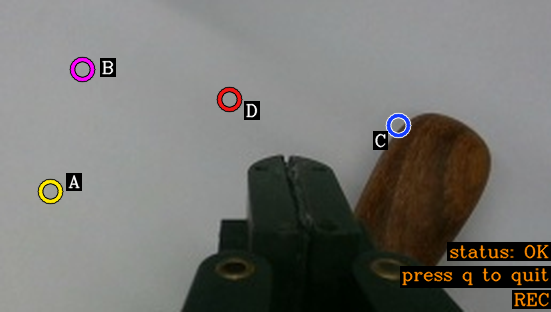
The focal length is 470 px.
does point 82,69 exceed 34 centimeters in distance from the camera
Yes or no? No
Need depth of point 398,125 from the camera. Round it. 16 centimeters
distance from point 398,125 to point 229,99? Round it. 6 centimeters
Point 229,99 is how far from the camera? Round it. 17 centimeters
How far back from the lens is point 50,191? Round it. 15 centimeters
